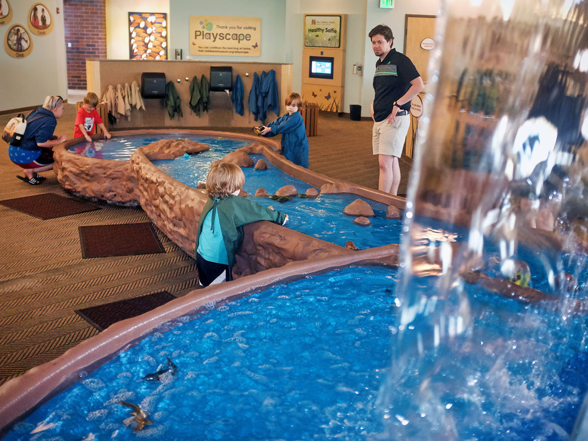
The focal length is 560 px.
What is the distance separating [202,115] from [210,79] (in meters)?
0.75

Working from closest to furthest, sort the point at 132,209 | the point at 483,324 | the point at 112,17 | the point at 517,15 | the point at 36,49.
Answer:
the point at 517,15, the point at 483,324, the point at 132,209, the point at 36,49, the point at 112,17

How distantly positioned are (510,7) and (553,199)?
0.66 m

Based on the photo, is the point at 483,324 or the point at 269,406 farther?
the point at 483,324

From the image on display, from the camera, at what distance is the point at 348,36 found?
1270 centimetres

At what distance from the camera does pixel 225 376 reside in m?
2.26

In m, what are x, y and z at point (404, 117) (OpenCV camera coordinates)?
(0.99, -0.92, 5.00)

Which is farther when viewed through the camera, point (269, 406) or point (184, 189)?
point (184, 189)

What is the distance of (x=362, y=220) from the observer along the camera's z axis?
4.12 meters

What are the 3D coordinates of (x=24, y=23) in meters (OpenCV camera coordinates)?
(-5.69, -4.16, 11.79)

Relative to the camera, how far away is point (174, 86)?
34.2ft

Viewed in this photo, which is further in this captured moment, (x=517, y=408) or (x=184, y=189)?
(x=184, y=189)

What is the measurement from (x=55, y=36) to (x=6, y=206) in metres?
8.89

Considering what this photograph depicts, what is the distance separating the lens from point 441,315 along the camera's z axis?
2.24 m

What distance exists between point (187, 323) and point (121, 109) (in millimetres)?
8089

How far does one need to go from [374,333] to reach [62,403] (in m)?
1.34

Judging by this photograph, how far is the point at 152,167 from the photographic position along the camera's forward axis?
16.4 ft

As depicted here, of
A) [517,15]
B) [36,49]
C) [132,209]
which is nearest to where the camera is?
[517,15]

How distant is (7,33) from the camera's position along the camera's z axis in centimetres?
1129

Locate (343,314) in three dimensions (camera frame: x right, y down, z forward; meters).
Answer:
(0.24, 0.46, 2.75)

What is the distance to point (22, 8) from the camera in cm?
1166

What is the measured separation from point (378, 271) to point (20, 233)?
319cm

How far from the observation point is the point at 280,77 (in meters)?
10.5
